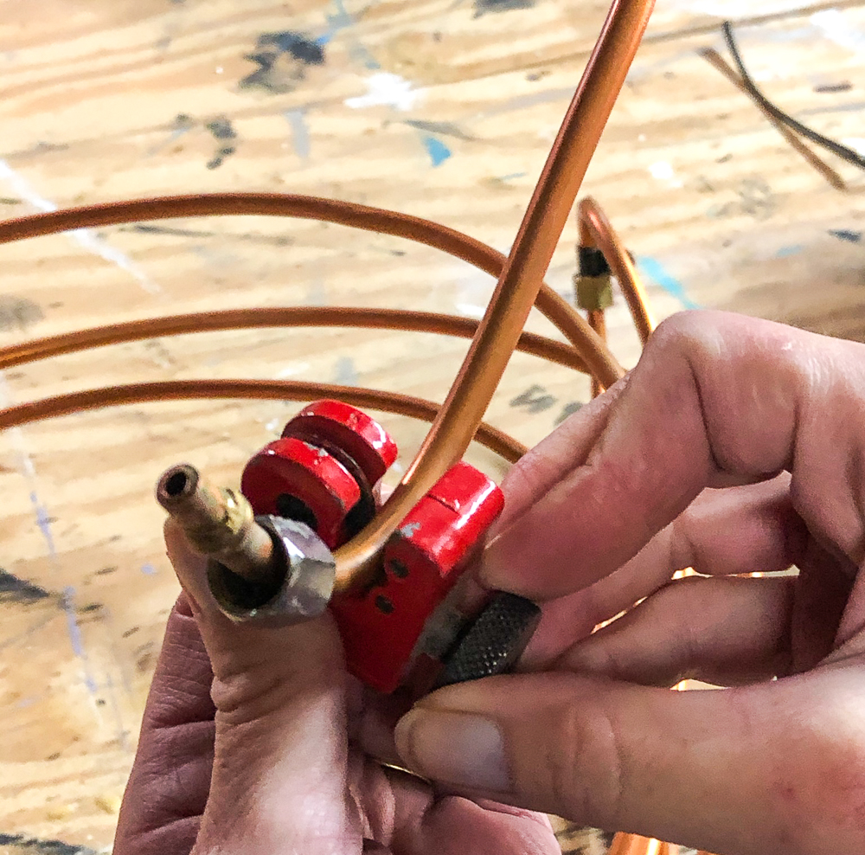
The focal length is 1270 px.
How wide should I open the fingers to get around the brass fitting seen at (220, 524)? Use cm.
1.0 centimeters.
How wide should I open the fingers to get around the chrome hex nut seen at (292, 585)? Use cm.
1.8 centimeters.
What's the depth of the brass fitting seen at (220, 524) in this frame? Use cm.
18.0 centimeters.
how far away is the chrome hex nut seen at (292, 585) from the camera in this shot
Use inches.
7.8 inches.
